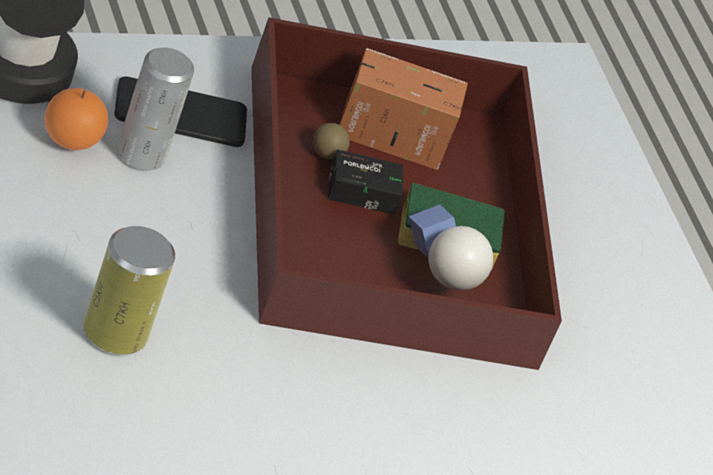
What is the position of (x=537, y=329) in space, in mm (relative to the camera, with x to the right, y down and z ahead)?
(185, 95, 2951)

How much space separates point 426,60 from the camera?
3.210 m

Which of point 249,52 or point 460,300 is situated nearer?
point 460,300

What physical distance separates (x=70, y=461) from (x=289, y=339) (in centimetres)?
30.3

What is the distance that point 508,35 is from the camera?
15.476 feet

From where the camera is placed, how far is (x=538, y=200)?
3074 millimetres

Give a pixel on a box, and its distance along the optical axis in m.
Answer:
[365, 182], 3.077 m

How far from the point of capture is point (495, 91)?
3.246 metres

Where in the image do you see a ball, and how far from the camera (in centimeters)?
[330, 140], 310.6 centimeters

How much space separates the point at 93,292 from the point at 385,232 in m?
0.388

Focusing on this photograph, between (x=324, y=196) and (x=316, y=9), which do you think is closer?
(x=324, y=196)

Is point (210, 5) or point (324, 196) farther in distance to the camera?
point (210, 5)

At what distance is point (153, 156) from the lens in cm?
302.5

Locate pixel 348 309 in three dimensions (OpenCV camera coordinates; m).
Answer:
(-0.008, 0.073, 2.918)

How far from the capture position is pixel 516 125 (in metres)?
3.209

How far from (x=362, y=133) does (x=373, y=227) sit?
0.132 metres

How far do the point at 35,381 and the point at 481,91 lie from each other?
28.12 inches

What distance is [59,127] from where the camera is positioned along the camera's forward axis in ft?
9.829

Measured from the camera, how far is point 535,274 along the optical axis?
3.038m
